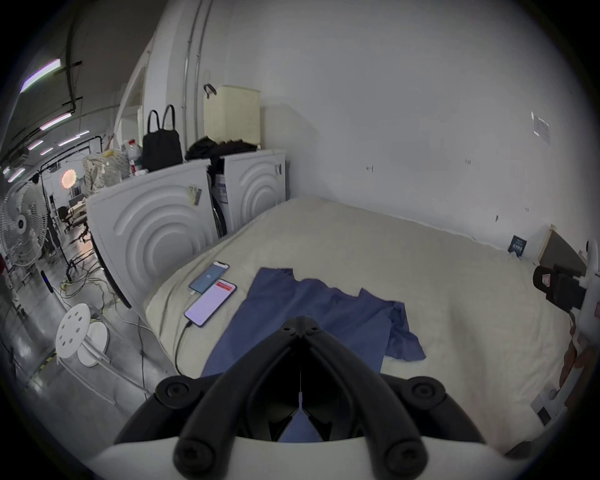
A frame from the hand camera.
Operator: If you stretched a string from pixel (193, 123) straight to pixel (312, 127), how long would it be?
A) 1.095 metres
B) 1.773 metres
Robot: A
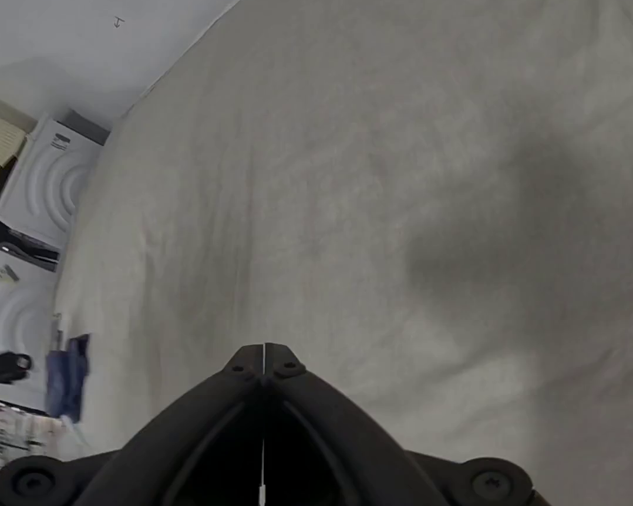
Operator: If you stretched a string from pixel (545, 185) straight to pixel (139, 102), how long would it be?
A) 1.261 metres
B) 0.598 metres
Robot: A
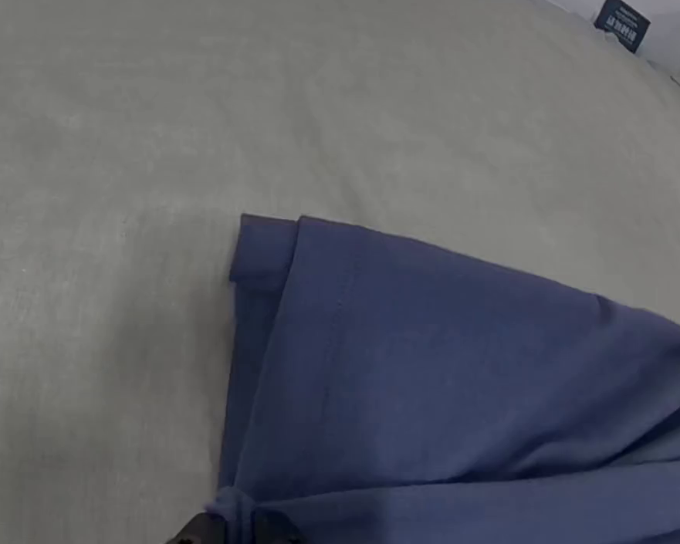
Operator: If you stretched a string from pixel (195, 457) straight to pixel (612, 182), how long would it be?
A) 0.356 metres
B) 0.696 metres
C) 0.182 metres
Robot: A
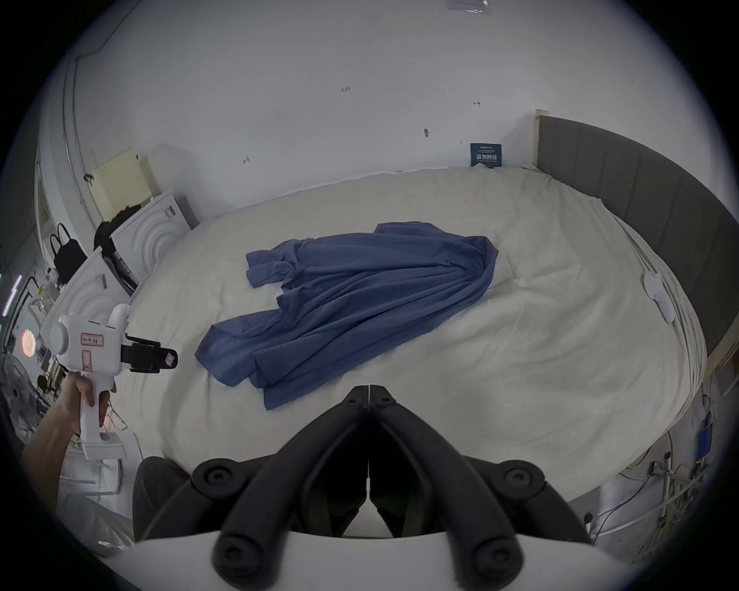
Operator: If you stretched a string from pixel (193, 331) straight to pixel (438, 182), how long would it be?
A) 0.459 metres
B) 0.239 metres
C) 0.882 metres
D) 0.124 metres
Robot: C
